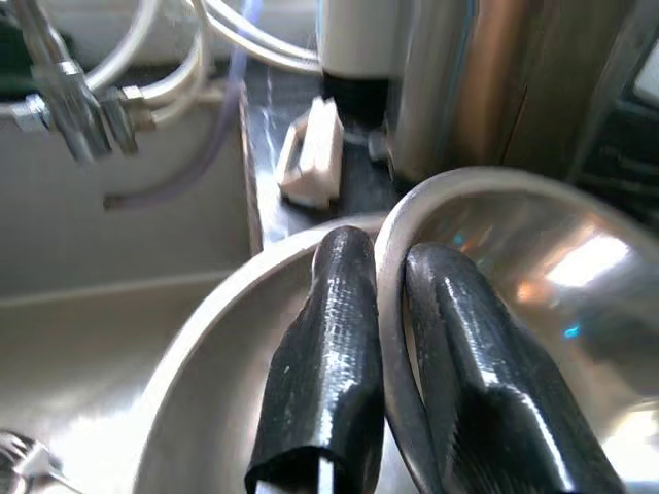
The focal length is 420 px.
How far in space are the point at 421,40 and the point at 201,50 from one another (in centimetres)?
13.9

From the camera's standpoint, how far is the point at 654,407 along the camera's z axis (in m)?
0.133

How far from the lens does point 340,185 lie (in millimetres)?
240

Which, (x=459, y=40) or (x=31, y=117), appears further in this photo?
(x=31, y=117)

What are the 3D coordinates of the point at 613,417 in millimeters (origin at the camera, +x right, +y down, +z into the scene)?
(92, 57, 134)

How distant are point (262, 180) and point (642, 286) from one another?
7.42 inches

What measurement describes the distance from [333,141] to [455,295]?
183 mm

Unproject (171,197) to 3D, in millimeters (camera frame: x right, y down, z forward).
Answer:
(-158, -45, 408)

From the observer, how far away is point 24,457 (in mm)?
342

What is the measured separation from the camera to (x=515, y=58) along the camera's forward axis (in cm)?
19.1

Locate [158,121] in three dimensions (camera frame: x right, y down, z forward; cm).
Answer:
(-11.0, -7.6, 26.1)

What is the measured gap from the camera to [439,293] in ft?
0.244

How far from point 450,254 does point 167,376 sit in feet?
0.287

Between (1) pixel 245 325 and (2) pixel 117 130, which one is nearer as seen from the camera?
(1) pixel 245 325

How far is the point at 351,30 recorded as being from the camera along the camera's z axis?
10.75 inches

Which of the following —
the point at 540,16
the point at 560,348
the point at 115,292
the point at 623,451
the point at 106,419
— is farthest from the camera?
the point at 115,292

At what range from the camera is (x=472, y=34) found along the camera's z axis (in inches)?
7.50

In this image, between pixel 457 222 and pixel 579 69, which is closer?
pixel 457 222

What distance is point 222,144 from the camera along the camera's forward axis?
37.2cm

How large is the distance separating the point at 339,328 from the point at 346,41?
0.864 ft

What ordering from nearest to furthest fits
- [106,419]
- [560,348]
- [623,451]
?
[623,451] → [560,348] → [106,419]

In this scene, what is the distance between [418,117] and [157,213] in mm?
300

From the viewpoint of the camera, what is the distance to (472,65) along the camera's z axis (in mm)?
198
